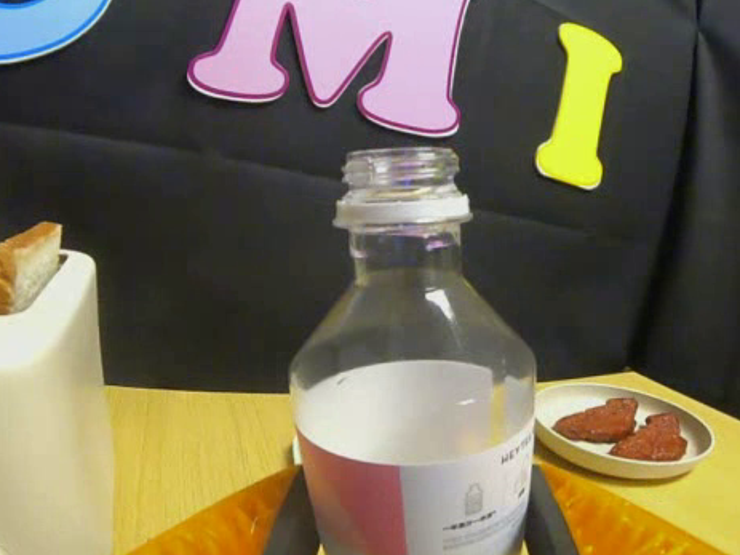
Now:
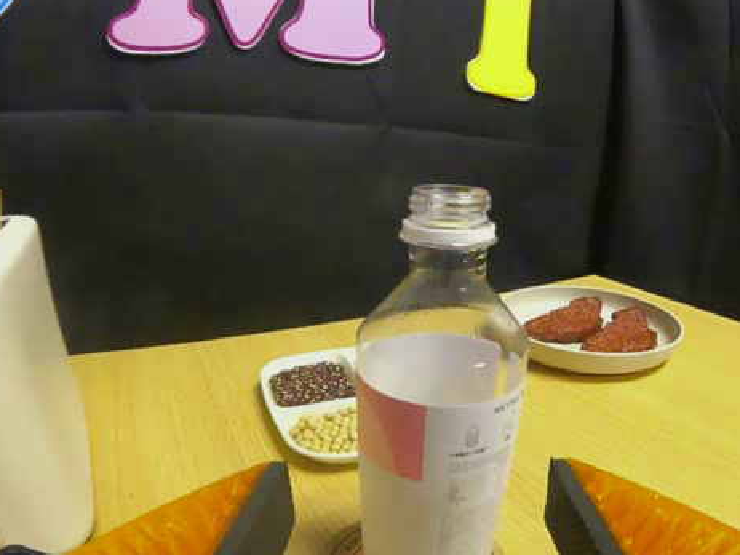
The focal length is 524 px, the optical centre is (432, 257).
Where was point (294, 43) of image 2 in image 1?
[371, 108]
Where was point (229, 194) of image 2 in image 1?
[286, 250]
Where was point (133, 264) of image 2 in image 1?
[179, 305]
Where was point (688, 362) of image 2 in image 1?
[713, 472]
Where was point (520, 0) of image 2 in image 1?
[597, 84]
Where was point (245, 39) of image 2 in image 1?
[323, 97]
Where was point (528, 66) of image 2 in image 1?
[597, 154]
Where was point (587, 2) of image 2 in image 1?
[663, 90]
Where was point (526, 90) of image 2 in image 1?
[592, 178]
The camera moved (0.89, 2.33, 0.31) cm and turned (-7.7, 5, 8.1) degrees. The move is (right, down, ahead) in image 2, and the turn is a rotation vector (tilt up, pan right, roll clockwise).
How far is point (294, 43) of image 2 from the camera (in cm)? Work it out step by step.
In image 1: (371, 108)
Lens distortion: too large to triangulate
Depth by eye ≈ 57.4 cm
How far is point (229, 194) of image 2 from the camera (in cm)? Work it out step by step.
In image 1: (286, 250)
Lens distortion: too large to triangulate
Depth by eye ≈ 56.4 cm
